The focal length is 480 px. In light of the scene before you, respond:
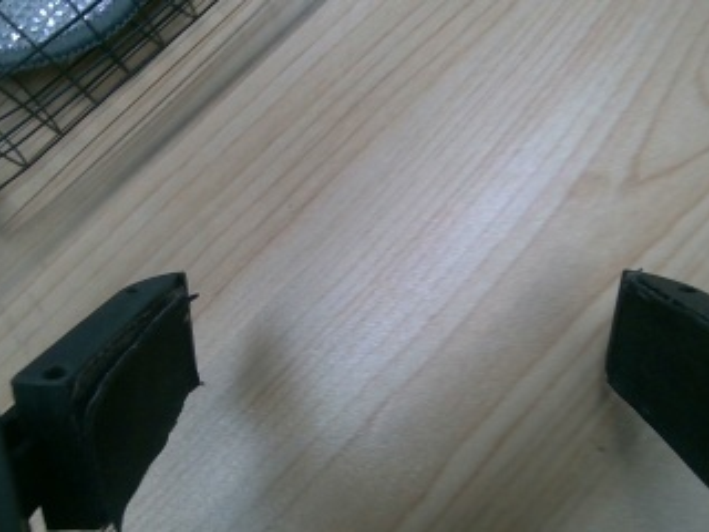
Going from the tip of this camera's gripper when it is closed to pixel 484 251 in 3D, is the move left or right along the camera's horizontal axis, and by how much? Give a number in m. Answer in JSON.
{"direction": "right", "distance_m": 0.023}

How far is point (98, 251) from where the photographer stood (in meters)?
0.13

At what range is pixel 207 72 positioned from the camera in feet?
0.47

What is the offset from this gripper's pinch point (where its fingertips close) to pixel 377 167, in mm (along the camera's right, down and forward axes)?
(-2, -33, 12)

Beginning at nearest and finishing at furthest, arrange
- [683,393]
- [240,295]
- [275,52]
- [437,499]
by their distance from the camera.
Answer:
[683,393] < [437,499] < [240,295] < [275,52]

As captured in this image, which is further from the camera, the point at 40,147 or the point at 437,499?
the point at 40,147

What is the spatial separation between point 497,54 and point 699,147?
0.178 feet

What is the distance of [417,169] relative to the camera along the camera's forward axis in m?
0.12

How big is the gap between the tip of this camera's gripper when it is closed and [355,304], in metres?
0.008

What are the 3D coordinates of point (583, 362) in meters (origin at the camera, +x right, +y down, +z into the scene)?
(0.049, 0.021, 0.104)

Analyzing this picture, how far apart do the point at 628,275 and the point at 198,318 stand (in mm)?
95

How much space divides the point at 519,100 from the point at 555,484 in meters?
0.09

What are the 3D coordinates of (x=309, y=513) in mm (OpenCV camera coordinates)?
(-10, 53, 103)

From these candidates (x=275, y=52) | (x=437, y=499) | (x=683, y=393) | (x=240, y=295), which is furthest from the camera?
(x=275, y=52)

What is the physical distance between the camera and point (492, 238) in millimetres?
115

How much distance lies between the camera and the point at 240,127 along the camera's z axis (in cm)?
13.6

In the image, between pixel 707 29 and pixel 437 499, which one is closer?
pixel 437 499

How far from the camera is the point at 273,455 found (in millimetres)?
107

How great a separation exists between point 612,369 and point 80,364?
96mm

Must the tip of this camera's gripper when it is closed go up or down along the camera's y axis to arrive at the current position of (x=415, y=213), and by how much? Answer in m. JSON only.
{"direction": "up", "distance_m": 0.020}

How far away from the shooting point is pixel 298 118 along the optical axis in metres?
0.13

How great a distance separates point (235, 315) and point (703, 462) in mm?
95

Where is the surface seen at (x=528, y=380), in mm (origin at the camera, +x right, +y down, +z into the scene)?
(38, 25, 104)

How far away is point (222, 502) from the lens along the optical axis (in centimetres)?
10.6

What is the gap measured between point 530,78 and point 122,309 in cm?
11.2

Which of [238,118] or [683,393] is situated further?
[238,118]

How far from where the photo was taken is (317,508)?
4.04 inches
